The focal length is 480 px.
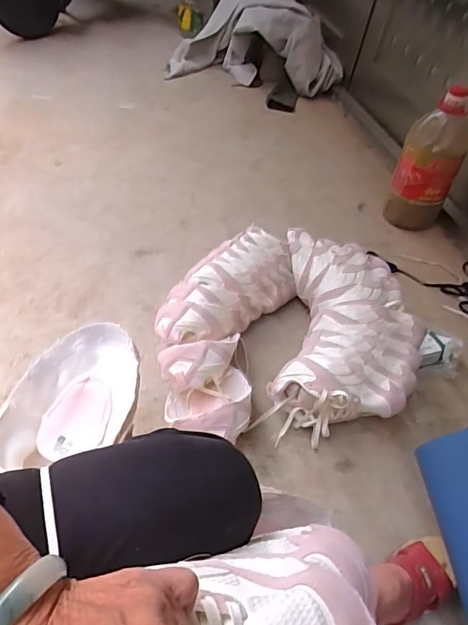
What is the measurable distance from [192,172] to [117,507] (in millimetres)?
1238

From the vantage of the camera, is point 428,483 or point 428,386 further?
point 428,386

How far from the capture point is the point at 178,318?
0.863 metres

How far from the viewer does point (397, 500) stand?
2.561 feet

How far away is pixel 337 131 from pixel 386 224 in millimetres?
513

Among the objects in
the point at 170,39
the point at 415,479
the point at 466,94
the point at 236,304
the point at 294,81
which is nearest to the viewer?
the point at 415,479

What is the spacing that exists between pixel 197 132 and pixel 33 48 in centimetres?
103.7

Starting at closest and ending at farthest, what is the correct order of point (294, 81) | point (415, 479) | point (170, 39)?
1. point (415, 479)
2. point (294, 81)
3. point (170, 39)

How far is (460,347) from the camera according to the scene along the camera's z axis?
0.949 metres

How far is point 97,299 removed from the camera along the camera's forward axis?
3.508 feet

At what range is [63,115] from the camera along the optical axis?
1.612 metres

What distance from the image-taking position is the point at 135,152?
150.2cm

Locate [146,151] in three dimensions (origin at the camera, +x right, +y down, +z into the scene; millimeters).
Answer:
(-274, -498, 1519)

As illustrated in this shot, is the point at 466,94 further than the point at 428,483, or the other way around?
the point at 466,94

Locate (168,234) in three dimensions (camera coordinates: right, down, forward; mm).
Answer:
(-166, -197, 1223)

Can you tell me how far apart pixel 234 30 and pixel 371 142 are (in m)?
0.733

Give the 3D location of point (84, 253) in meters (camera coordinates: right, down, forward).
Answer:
(-0.370, -0.144, 1.181)

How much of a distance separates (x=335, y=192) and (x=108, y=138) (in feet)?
2.416

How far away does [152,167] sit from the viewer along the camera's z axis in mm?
1454

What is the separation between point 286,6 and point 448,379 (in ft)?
4.832

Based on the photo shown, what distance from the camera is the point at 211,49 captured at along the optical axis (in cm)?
198.9

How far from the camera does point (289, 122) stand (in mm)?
1692
